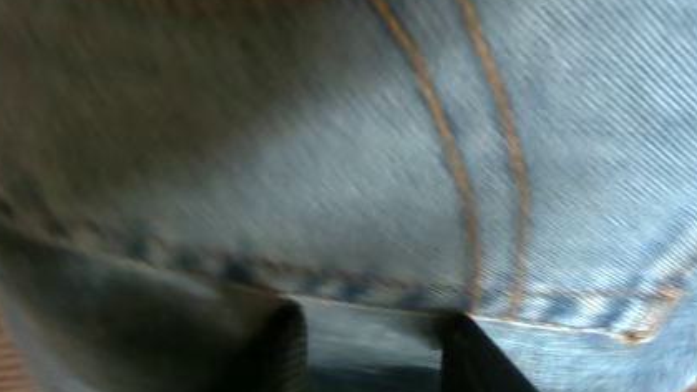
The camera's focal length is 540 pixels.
**Question:** how far do the fingers have to go forward to get to the denim
Roughly is fine.
**Answer:** Close to 3 cm.

**Question:** How far must the end effector travel sideways and vertically to aim directly at the denim? Roughly is fine.
**Answer:** Translate 0 cm to the right and 4 cm up.

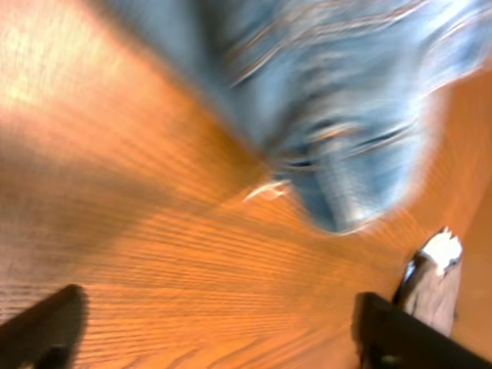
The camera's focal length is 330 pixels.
**Question:** how far do the fingers have to go forward to get to the denim
Roughly is fine.
**Answer:** Close to 6 cm.

**Question:** How far must the end effector travel sideways and vertically to aim directly at the denim? Roughly is fine.
**Answer:** Translate 3 cm to the right and 4 cm up.

